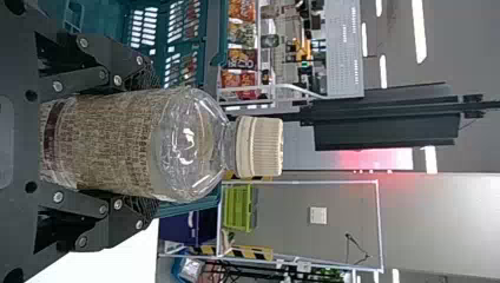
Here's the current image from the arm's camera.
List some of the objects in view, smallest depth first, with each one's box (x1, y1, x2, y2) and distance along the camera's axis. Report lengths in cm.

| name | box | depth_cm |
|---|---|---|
| green plastic crate | [125, 0, 229, 88] | 52.0 |
| white pegboard | [324, 0, 364, 98] | 145.5 |
| snack bag | [226, 48, 258, 71] | 157.0 |
| snack bag | [228, 22, 256, 48] | 157.6 |
| green plastic crate | [224, 185, 258, 232] | 190.2 |

